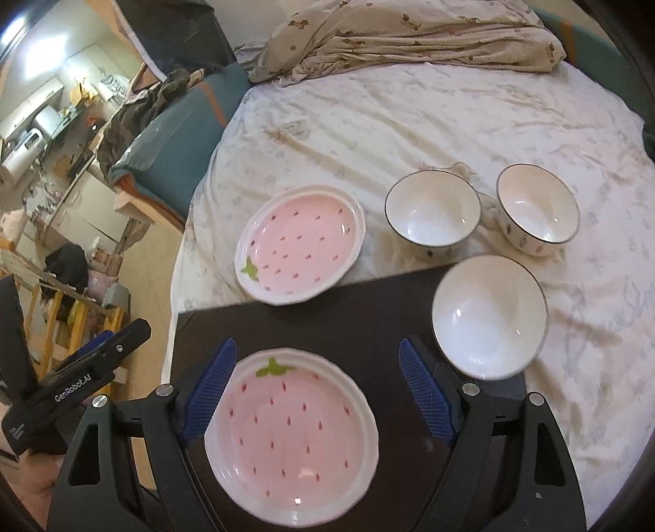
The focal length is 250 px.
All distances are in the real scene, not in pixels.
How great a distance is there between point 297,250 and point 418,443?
0.30m

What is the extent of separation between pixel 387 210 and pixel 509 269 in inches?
5.94

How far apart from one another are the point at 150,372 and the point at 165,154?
110.1 cm

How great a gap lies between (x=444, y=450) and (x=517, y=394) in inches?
3.63

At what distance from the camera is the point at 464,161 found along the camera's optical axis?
0.30 m

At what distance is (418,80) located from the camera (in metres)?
0.47

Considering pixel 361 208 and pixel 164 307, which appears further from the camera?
pixel 164 307

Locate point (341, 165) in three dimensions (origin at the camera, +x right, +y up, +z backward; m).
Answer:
(0.042, 0.185, -0.404)

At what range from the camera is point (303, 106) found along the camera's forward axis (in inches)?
23.61

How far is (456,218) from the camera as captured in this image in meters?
0.28

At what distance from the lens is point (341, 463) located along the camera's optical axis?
0.19 meters

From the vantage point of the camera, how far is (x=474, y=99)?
35.5 centimetres

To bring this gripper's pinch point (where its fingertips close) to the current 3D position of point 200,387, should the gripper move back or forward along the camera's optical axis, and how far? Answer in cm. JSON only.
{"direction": "back", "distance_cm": 5.5}

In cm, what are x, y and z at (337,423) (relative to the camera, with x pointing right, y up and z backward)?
(2.0, -14.9, -21.7)

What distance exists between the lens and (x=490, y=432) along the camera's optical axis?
1.89 inches

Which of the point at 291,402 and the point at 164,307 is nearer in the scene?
the point at 291,402

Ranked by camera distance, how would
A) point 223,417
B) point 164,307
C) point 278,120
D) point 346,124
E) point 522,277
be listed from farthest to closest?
point 164,307 > point 278,120 > point 346,124 > point 223,417 > point 522,277

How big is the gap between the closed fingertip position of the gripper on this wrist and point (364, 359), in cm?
14.8

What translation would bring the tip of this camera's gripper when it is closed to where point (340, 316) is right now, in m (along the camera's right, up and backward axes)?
(0.026, -0.015, -0.163)

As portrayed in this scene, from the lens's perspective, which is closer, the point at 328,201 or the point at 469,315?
the point at 469,315

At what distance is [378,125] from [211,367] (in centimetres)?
49.5

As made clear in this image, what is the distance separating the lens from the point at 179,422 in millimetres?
59

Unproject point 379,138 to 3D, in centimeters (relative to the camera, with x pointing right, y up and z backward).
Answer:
(11.3, 24.4, -40.2)

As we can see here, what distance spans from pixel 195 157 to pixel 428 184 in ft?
1.89

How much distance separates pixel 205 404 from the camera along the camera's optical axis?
7.6cm

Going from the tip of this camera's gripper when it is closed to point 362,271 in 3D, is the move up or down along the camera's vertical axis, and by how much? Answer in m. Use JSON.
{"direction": "up", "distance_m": 0.038}

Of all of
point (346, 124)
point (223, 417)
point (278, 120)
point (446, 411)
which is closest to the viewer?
point (446, 411)
